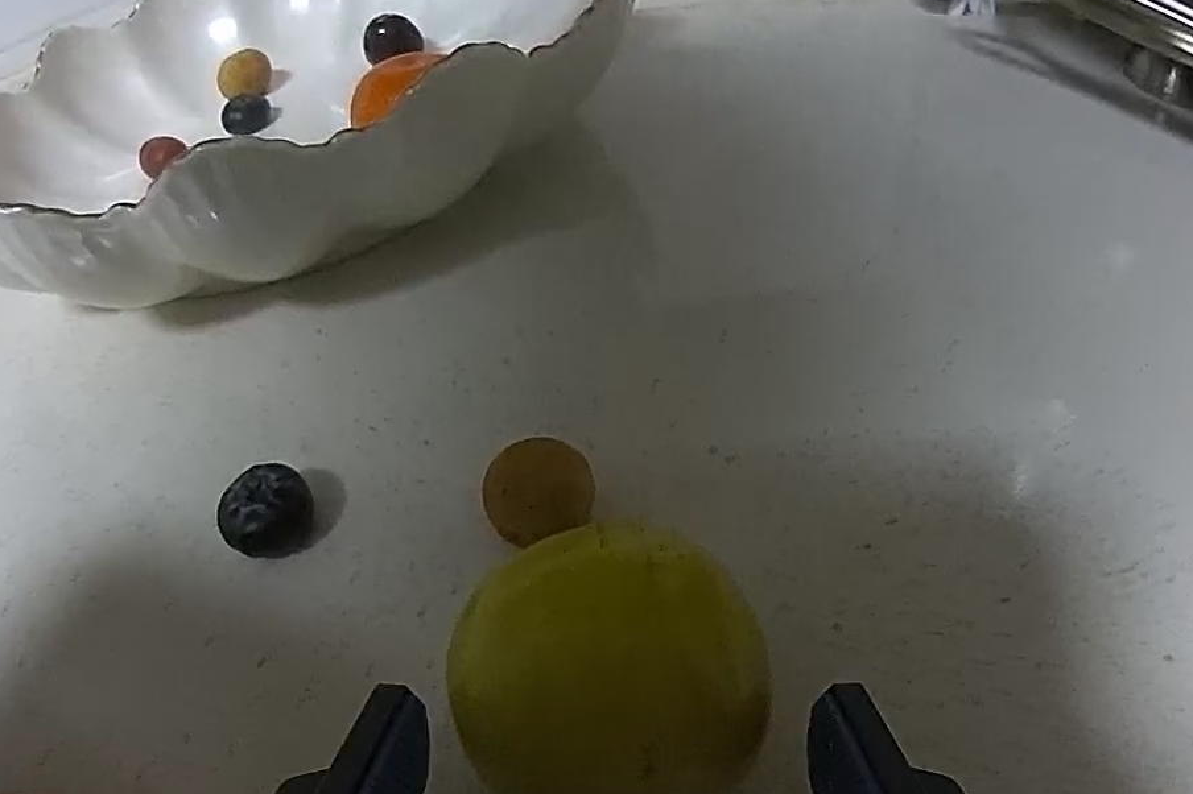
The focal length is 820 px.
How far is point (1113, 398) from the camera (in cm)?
18.4
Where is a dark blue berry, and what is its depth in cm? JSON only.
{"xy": [264, 509], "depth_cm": 16.0}
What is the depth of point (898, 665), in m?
0.14
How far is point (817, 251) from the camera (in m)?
0.23
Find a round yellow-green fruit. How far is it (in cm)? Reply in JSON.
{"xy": [609, 658], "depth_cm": 10.3}
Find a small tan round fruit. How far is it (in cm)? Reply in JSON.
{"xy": [536, 486], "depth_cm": 15.6}
